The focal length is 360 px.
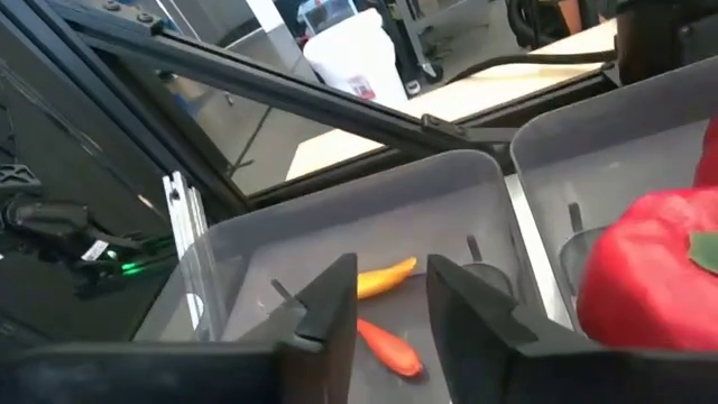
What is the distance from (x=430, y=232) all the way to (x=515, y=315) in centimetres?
19.6

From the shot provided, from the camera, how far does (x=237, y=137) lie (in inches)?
123.72

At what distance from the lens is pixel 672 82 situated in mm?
156

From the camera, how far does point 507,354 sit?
59 millimetres

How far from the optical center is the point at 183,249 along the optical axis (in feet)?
0.956

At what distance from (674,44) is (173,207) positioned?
36.5 centimetres

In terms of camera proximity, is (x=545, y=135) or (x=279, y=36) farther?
(x=279, y=36)

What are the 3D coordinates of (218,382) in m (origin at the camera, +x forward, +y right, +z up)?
(0.035, -0.014, -0.018)

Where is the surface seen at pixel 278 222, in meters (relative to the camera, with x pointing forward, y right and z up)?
(0.265, -0.059, -0.014)

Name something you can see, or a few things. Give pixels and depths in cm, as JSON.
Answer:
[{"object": "orange chili", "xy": [386, 278], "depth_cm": 23.1}, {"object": "red chili", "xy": [392, 348], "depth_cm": 19.9}, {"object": "red pepper", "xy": [662, 279], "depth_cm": 9.9}]

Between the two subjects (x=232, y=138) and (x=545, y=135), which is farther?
(x=232, y=138)

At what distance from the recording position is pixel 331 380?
0.062 m

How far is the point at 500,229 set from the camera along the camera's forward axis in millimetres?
238

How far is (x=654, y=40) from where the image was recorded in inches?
8.64

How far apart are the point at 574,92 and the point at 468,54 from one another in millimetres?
2252

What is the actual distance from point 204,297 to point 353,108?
0.539 feet

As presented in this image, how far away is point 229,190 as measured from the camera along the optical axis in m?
0.320
